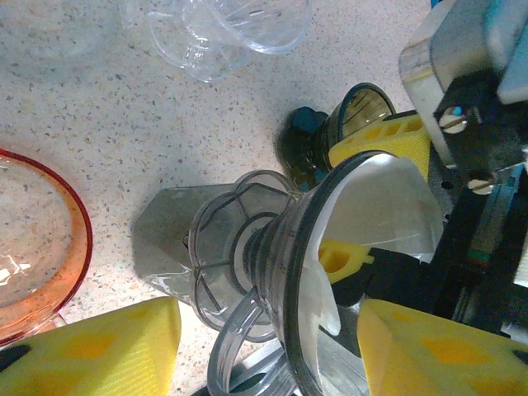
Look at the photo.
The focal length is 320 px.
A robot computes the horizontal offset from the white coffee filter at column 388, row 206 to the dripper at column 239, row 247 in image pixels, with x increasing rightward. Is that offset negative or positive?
negative
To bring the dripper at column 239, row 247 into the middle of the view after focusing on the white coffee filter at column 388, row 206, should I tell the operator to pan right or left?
left
